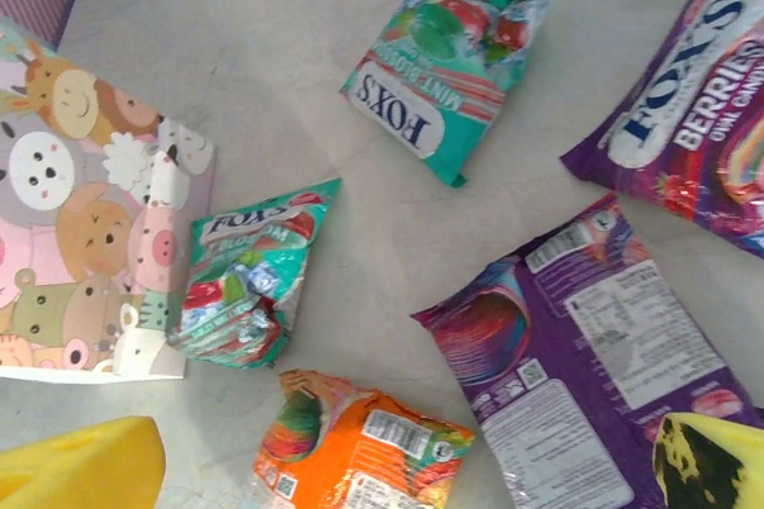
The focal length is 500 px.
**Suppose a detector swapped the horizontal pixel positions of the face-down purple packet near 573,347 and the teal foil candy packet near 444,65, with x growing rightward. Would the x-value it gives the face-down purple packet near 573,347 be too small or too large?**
too small

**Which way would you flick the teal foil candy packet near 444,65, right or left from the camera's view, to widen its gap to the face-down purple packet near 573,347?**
left

